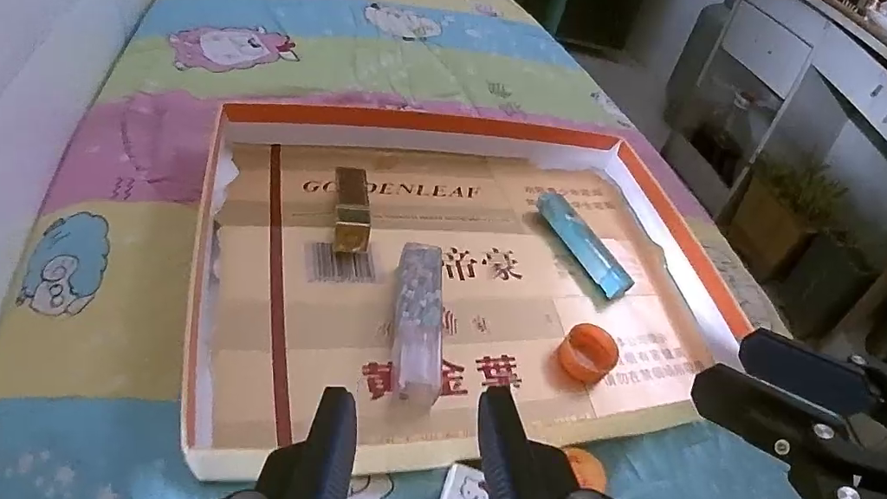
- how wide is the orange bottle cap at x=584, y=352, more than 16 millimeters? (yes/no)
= Yes
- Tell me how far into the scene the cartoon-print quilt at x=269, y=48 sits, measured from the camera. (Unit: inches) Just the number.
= 17.6
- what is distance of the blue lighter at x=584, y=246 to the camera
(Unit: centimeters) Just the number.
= 31.4
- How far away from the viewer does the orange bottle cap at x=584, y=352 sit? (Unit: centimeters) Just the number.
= 26.7
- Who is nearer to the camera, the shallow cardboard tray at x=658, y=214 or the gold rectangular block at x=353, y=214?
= gold rectangular block
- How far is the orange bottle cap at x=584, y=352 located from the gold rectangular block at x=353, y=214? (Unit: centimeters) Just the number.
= 13.9
